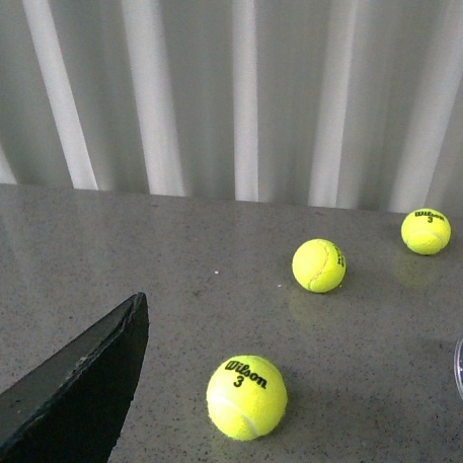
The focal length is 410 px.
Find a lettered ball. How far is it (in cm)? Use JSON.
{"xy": [426, 227], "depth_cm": 57.1}
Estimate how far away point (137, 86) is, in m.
0.63
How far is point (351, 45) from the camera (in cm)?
56.3
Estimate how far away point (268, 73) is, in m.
0.59
